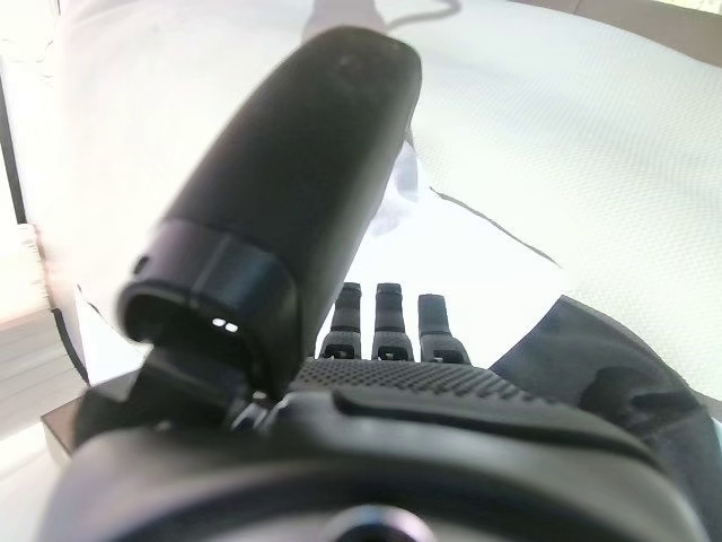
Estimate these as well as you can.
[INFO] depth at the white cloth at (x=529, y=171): 253 millimetres
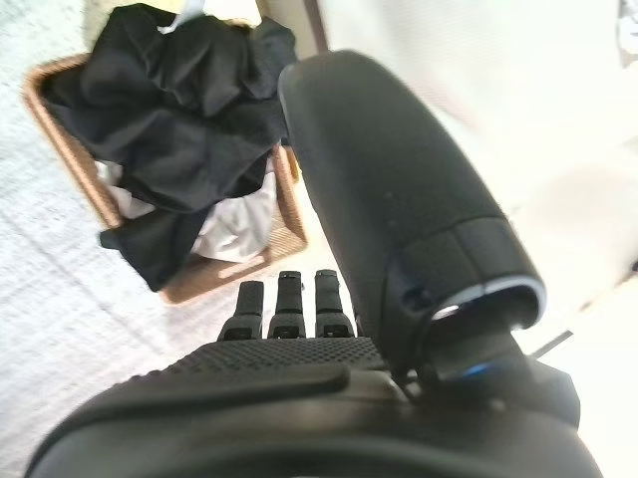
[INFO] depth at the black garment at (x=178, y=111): 450 millimetres
